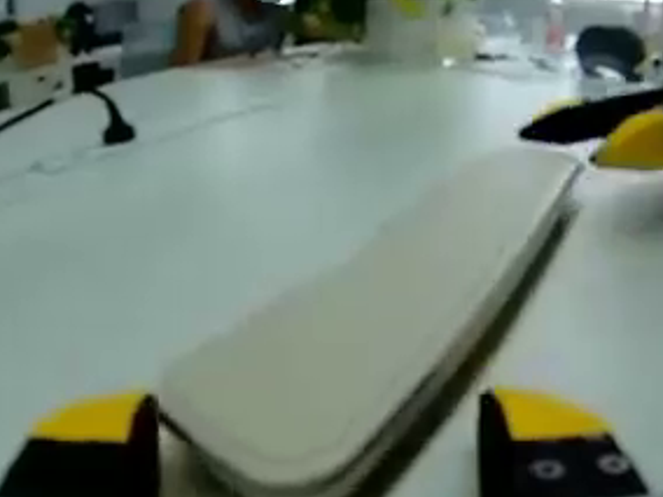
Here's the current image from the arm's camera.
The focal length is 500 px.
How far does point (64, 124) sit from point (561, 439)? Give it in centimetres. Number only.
67.4

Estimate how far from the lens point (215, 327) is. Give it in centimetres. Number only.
17.8

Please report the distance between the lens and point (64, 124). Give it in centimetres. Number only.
57.8

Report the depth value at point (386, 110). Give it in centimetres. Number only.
51.0

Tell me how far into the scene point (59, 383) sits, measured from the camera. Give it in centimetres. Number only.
14.6

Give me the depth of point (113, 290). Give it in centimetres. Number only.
20.3

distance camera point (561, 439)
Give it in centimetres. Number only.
7.3

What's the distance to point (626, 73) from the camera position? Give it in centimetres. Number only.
62.5

